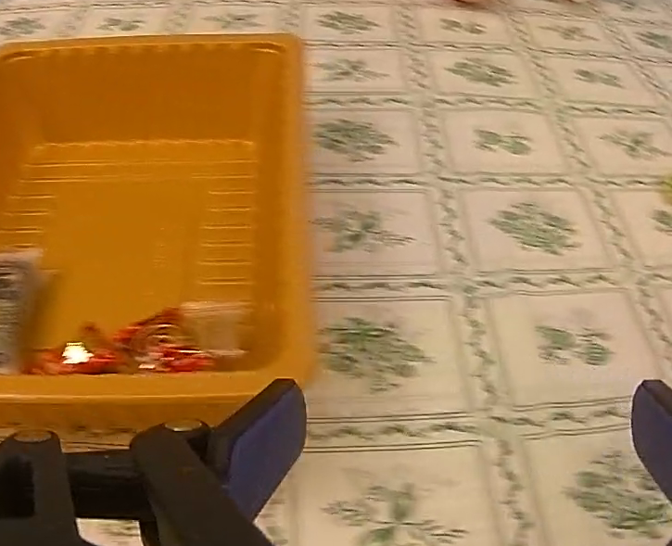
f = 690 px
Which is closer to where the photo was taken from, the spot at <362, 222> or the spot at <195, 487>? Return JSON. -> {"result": "spot at <195, 487>"}
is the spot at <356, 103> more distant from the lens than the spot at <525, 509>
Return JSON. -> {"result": true}
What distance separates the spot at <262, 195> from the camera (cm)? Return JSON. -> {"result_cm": 38.4}
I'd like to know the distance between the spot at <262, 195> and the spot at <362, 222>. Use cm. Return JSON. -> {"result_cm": 6.0}
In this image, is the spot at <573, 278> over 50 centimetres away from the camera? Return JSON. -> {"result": false}
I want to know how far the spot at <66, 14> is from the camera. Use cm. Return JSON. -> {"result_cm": 57.8}
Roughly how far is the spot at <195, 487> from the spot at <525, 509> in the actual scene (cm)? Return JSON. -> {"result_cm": 22.1}
